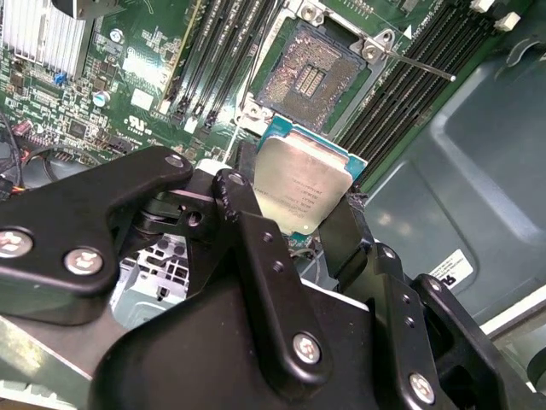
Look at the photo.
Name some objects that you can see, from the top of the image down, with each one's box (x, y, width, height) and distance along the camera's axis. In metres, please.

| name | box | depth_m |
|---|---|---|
| silver metal heatsink | [2, 0, 90, 77] | 0.202 |
| green motherboard | [0, 0, 503, 178] | 0.224 |

